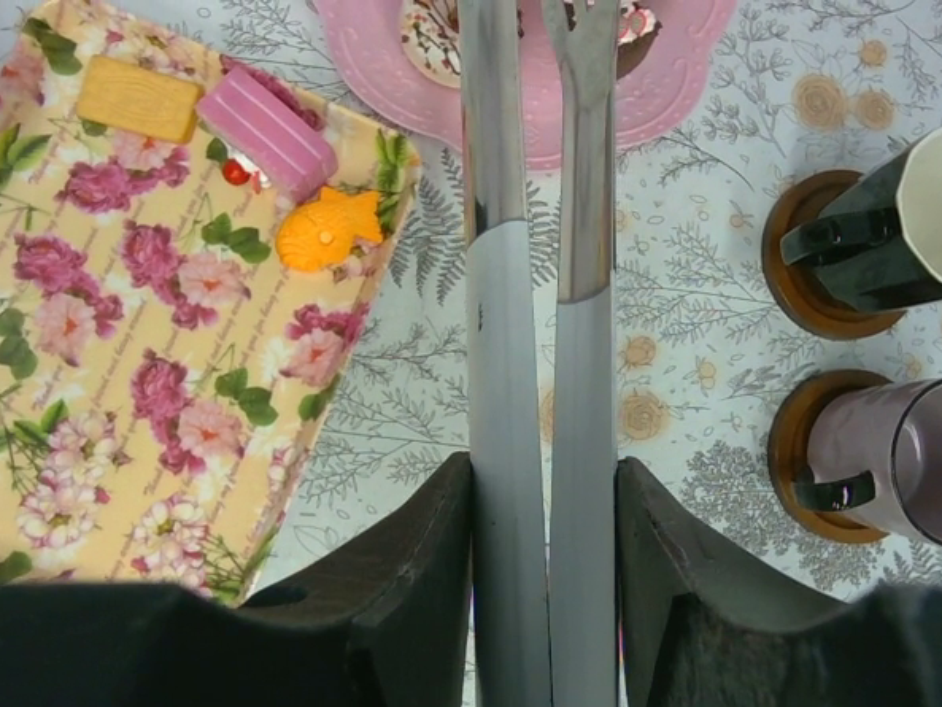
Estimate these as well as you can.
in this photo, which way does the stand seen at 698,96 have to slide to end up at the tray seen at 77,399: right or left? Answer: left
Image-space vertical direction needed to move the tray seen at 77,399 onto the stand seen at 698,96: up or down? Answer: up
